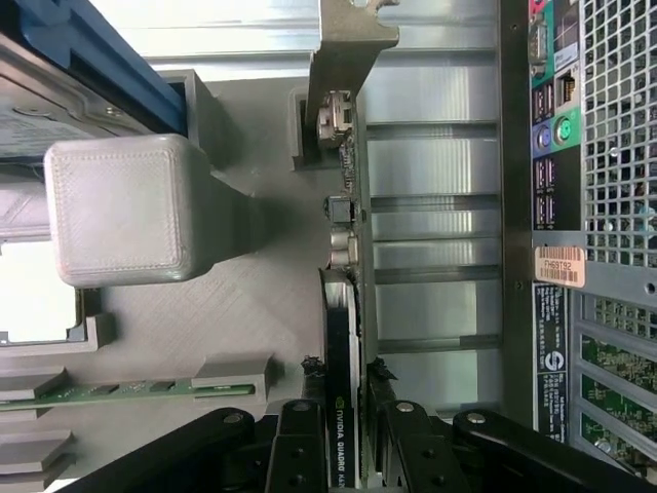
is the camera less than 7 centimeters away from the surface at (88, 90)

no

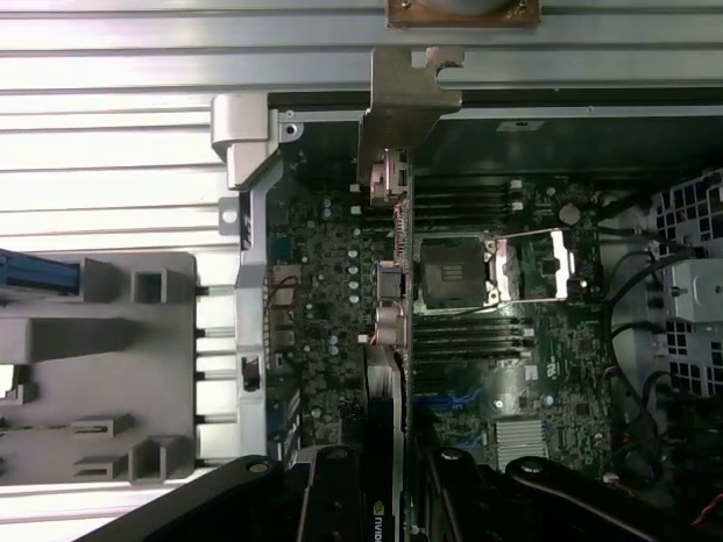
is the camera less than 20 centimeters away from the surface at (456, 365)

no

